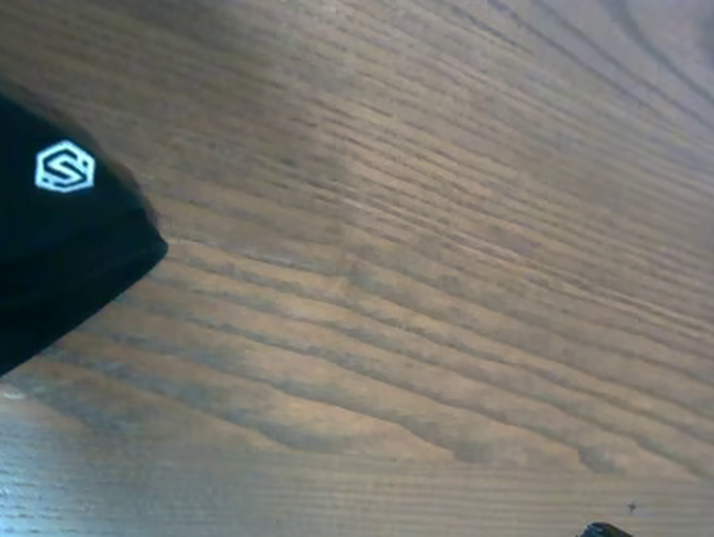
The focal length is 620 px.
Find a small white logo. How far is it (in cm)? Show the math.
Position in the image: (63, 161)
Edges: (36, 166), (93, 166)
Size in the image = 93 - 36 = 57 px
Real size: about 1.7 cm
Depth = focal length * real size / size in the image = 620 * 1.7 / 57 = 18.5 cm
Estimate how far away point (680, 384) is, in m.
0.341
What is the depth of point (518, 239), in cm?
28.5
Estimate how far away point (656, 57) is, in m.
0.319
